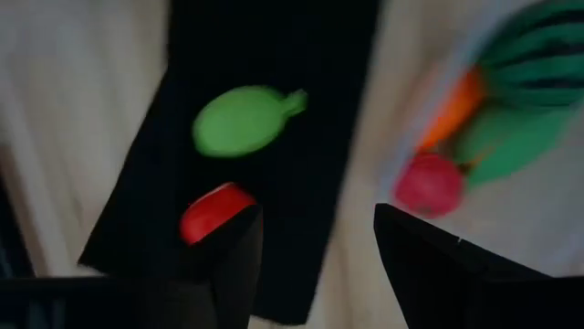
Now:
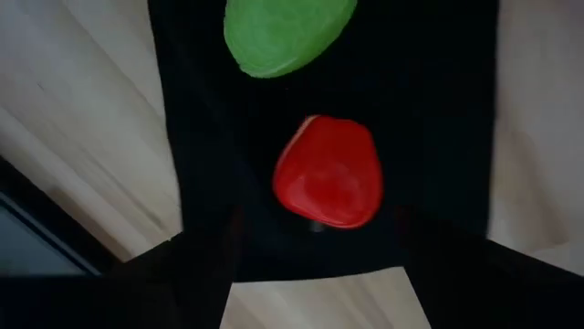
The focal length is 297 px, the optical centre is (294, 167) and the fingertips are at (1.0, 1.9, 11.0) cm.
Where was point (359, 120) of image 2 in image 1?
[254, 192]
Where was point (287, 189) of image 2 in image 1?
[190, 221]
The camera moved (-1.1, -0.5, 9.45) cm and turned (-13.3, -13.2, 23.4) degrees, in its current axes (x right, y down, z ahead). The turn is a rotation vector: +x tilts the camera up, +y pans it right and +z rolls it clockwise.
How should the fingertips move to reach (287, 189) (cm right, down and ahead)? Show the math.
Same point in image 1: (190, 221)
Lens distortion: small, but the shift is too small to rely on once the turn is undone
Depth by eye ≈ 14.5 cm
Right of the camera = (x - centre x) * depth / focal length = (287 - 294) * 14.5 / 297 = -0.3 cm
Down from the camera = (y - centre y) * depth / focal length = (189 - 167) * 14.5 / 297 = 1.1 cm
From the fingertips = (right, down, depth) - fingertips = (-0.3, 1.1, 14.5) - (1.0, 1.9, 11.0) = (-1.3, -0.8, 3.5) cm
Between the fingers? no
